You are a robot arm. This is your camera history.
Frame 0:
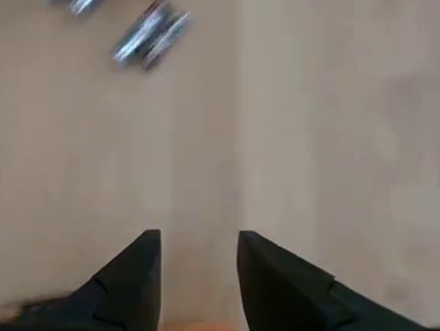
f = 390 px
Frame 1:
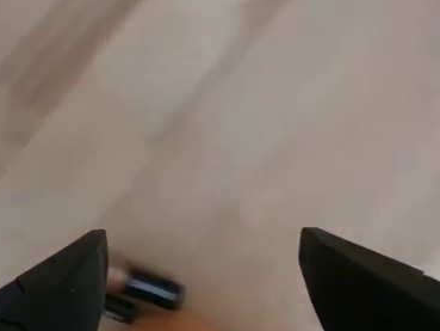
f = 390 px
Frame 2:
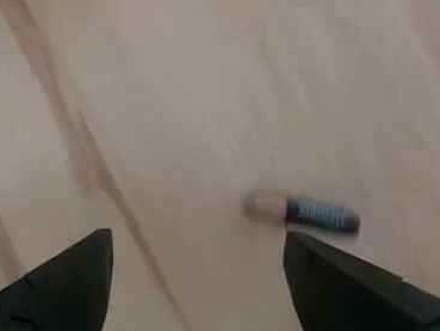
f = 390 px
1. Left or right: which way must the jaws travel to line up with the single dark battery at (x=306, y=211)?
right
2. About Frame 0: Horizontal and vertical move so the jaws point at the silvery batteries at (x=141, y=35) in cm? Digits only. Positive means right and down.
-2.6, -5.4
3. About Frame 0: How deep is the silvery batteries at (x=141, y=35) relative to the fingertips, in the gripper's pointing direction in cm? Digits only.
16.9
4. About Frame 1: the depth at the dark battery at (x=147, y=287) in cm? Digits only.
18.6
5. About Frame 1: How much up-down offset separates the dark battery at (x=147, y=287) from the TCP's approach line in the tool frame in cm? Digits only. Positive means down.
6.0
